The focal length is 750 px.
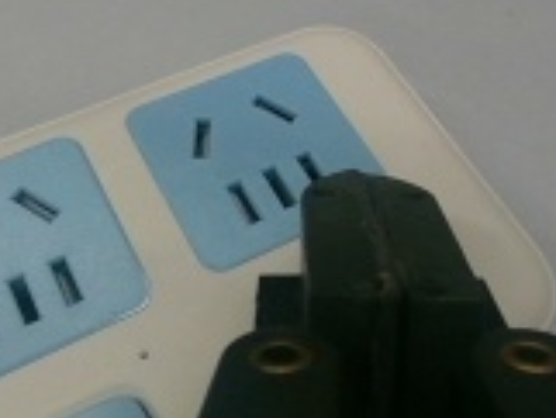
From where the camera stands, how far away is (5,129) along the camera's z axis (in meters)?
0.162

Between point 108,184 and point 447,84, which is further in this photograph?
point 447,84

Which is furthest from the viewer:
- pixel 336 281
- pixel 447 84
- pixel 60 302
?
pixel 447 84

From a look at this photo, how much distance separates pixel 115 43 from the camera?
6.95 inches

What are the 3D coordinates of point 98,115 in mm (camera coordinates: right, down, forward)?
(-30, -16, 126)

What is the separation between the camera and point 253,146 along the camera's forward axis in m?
0.124

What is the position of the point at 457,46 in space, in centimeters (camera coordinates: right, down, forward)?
(4.3, -3.9, 18.0)

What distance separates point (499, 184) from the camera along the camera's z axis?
15.9cm

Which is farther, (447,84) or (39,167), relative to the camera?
(447,84)

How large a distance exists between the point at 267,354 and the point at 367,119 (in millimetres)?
64

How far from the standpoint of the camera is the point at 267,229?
116 mm

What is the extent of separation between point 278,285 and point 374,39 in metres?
0.100

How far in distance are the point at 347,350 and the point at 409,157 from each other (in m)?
0.054

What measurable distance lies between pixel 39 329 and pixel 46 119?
0.231 ft

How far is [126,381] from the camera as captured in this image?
0.337 ft

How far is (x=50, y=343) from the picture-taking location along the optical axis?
10.5 cm

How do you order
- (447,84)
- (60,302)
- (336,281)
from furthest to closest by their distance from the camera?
(447,84) → (60,302) → (336,281)

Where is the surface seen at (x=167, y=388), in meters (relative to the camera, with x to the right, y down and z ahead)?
(-0.015, 0.024, 0.102)

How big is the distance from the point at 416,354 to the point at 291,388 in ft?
0.049

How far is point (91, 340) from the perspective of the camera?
106 millimetres

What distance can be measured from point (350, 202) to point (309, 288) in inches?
0.72

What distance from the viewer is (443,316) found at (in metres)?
0.075
